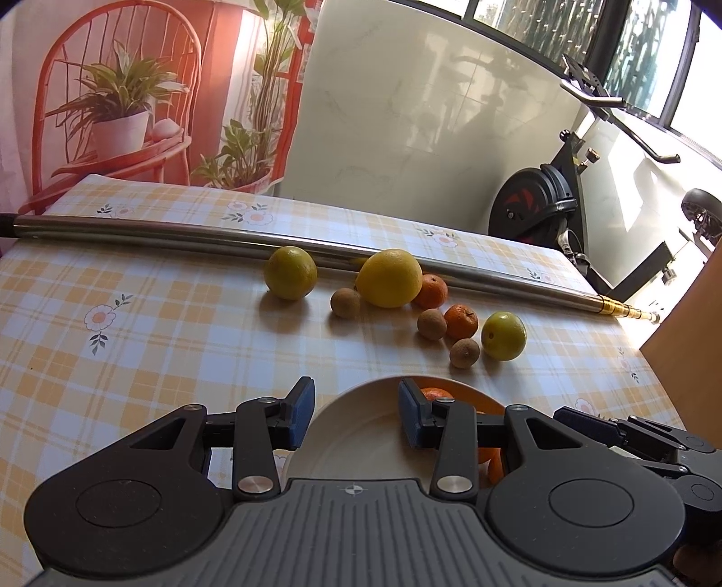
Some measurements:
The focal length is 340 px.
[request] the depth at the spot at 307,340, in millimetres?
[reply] About 280 millimetres from the camera.
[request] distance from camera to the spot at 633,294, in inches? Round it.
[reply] 28 inches, roughly.
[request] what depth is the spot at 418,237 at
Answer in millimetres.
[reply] 472 millimetres.
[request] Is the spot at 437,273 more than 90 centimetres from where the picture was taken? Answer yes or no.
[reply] No.
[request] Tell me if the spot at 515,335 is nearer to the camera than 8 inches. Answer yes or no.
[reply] No.
